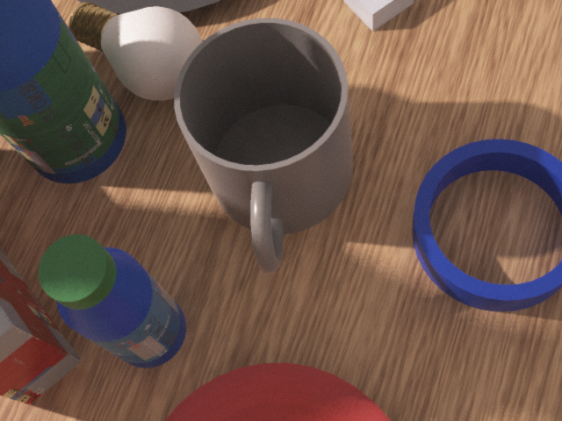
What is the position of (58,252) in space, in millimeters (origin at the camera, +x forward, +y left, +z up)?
(327, 95, -18)

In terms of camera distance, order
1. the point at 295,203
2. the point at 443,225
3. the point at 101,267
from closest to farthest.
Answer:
the point at 101,267 < the point at 295,203 < the point at 443,225

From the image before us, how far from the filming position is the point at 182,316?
16.72 inches

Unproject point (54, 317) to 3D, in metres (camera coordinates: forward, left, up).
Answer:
(0.442, 0.131, -0.062)

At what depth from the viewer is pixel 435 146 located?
45.4cm

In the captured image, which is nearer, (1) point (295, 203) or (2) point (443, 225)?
(1) point (295, 203)

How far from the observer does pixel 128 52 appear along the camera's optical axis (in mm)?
443

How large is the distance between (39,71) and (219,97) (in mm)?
104

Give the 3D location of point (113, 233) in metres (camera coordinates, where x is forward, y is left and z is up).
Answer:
(0.457, 0.100, -0.014)

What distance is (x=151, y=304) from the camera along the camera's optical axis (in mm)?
364

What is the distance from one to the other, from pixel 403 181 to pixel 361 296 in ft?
0.244

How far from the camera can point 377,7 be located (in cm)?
47.3

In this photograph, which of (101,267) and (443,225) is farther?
(443,225)

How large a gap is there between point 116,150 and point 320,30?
0.498ft

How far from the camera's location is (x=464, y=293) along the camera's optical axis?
40.0 cm

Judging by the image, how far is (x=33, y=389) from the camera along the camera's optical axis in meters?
0.414

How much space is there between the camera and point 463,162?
425mm

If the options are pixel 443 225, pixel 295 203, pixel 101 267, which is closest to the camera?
pixel 101 267

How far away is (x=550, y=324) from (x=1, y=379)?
0.285 metres

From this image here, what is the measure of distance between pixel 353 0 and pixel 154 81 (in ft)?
0.454

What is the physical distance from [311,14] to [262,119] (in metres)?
0.084

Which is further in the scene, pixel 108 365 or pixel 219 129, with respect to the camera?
pixel 219 129

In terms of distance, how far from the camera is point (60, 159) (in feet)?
1.449
